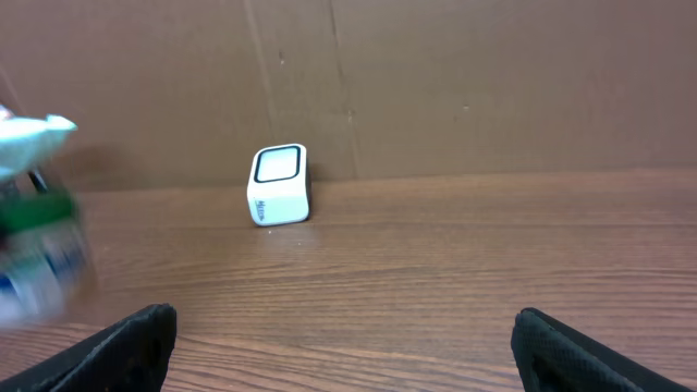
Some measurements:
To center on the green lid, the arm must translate left.
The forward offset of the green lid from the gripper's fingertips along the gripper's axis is 157 millimetres.
